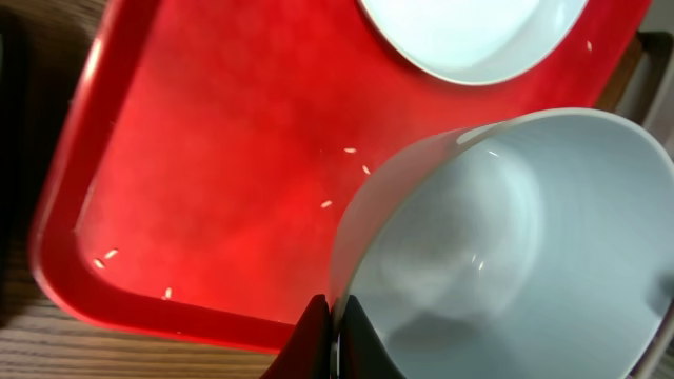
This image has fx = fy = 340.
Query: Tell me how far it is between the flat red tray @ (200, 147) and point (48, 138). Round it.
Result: 3 in or so.
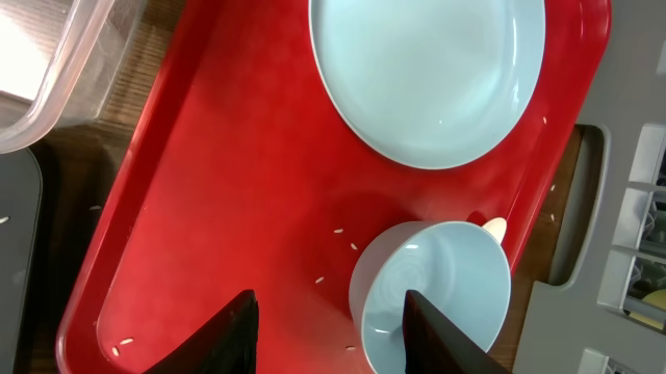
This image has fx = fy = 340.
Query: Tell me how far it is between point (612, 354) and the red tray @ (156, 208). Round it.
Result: 14 in or so.
